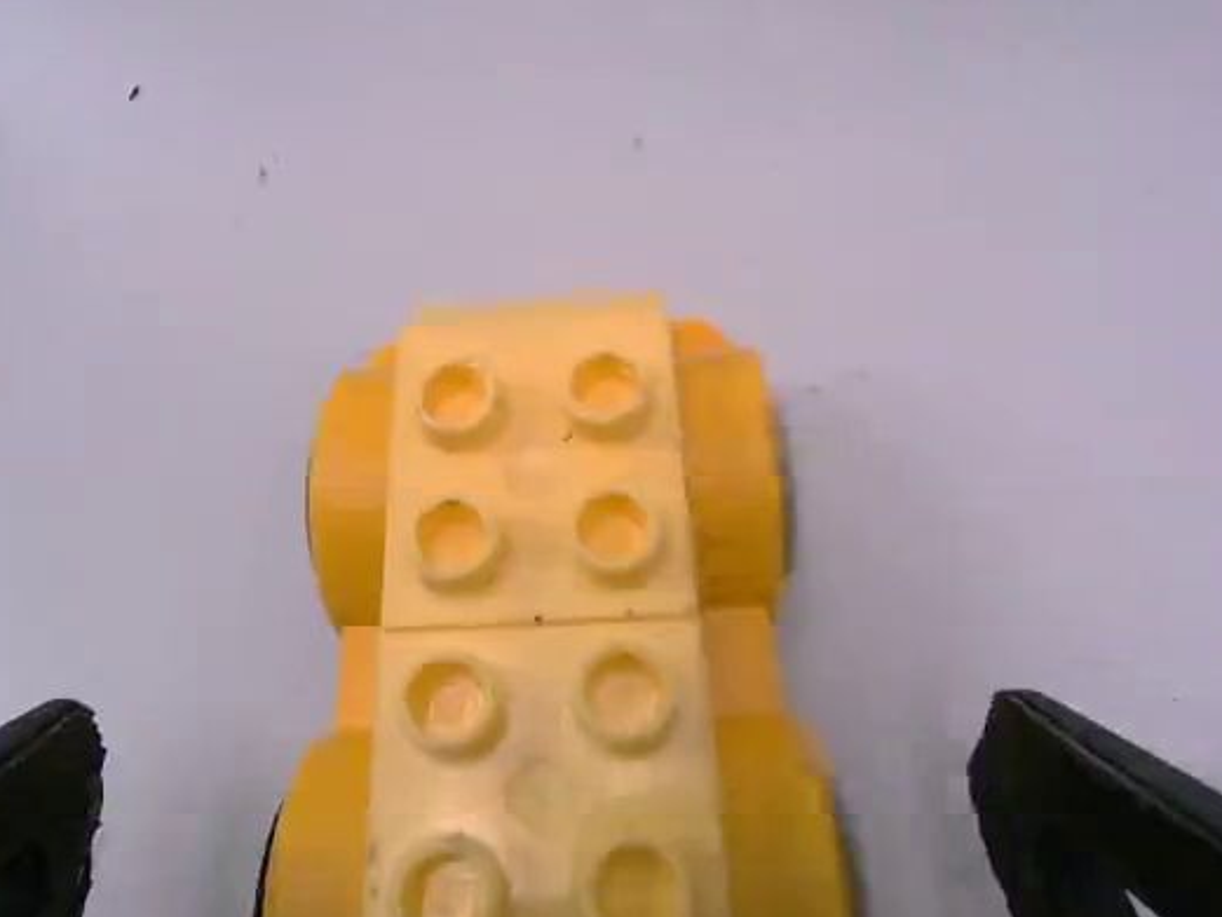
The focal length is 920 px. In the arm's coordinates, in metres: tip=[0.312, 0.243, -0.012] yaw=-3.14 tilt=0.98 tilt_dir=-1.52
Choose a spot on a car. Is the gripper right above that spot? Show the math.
Car: pixel (547, 615)
Spot straight below the gripper: (544, 749)
Gap right in the image ≈ 0.002 m
Gap up in the image ≈ 0.011 m
Image right, in the arm's axes = (cos(yaw), sin(yaw)) = (cos(-3.14), sin(-3.14)) = (-1.000, -0.002)
Image up, in the arm's axes = (-sin(yaw), cos(yaw)) = (0.002, -1.000)
Move = gap right · image right + gap up · image up = 0.002 · (-1.000, -0.002) + 0.011 · (0.002, -1.000) = (-0.002, -0.011) m
Target = tip + move = (0.312, 0.243) + (-0.002, -0.011) = (0.310, 0.232) m
Length of the move = √((-0.002)² + (-0.011)²) = 0.011 m
Lined up (within 0.02 m)? 0.011 < 0.02, so yes
